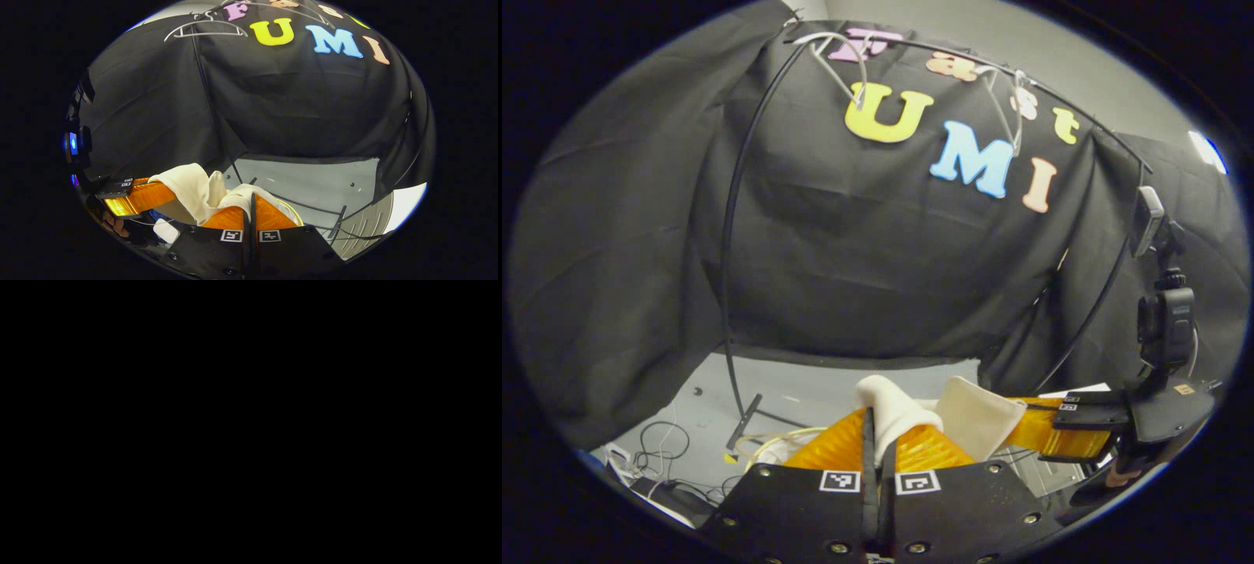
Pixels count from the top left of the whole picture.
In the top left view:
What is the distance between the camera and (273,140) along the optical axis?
112.9 centimetres

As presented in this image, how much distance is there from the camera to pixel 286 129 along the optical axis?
1.013 metres

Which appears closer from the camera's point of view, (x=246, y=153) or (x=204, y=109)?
(x=204, y=109)

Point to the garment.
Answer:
(194, 186)

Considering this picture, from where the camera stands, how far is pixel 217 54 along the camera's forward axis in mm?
684

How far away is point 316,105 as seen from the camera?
0.777 meters

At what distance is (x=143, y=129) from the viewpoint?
0.717 meters

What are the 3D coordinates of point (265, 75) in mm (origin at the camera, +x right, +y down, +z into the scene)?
(106, -549, 758)

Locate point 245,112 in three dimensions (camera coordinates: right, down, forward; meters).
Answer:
(-0.037, -0.289, 0.986)

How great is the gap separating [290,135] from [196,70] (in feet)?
3.285

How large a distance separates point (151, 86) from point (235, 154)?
1.113 meters

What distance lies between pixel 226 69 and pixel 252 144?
0.804 meters

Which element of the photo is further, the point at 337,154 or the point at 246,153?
the point at 246,153

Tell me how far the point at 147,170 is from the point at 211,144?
0.681 metres

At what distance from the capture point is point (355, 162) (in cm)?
88.1

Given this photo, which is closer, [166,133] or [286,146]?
[166,133]

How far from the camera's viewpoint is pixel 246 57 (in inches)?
27.15

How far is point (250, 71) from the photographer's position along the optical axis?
766 mm
